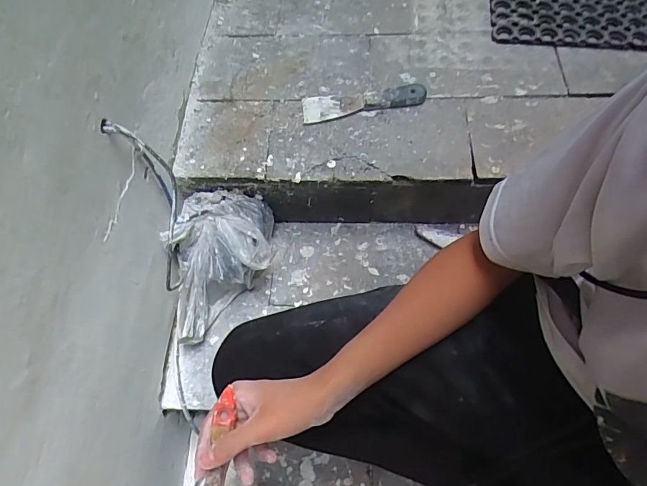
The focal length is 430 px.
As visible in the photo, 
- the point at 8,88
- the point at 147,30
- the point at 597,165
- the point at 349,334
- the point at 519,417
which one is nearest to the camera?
the point at 597,165

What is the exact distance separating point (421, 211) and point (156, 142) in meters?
0.418

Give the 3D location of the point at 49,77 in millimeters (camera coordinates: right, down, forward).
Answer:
(-241, -146, 380)

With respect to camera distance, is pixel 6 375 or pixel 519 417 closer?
pixel 6 375

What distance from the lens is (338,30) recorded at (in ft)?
2.590

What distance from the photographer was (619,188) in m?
0.275

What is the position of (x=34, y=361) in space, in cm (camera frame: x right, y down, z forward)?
(-24.7, 10.2, 36.8)

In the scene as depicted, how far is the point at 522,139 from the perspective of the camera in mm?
655

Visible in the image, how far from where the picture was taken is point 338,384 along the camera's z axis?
40.6cm

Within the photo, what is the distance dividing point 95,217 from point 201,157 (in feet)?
0.763

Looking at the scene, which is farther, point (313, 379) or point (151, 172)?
point (151, 172)

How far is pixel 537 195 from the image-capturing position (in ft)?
1.200

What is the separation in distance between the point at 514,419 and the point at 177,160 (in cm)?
55.7

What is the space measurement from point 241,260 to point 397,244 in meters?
0.263

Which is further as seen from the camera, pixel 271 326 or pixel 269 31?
pixel 269 31

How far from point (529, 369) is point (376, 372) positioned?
0.530ft

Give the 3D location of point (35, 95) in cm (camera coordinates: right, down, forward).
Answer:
(-24.4, -12.4, 36.4)

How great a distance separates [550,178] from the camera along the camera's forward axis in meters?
0.349

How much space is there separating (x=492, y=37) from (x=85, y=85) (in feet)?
2.203

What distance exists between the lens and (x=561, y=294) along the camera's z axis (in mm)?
462

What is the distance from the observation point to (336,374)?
41.0 centimetres

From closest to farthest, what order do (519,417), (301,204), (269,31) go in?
(519,417)
(301,204)
(269,31)

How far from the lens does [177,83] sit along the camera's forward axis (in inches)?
26.47
